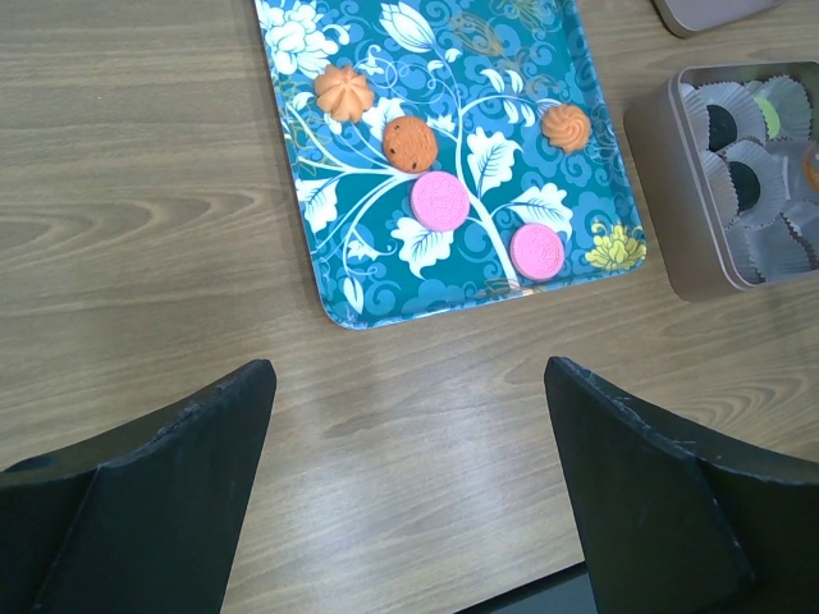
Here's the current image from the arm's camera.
Am I to the right of the teal flowered tray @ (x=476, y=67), meaning I should slide left? Answer: nope
How far must the end effector move forward until its tips are level with the orange cookie @ (x=411, y=146), in metres? Answer: about 0.240 metres
What's the left-right separation from the fingertips to the orange cookie @ (x=411, y=146), in metres? Answer: right 0.001 metres
How far must the jaws travel forward to reach the level of the teal flowered tray, in metres? Answer: about 0.319 metres
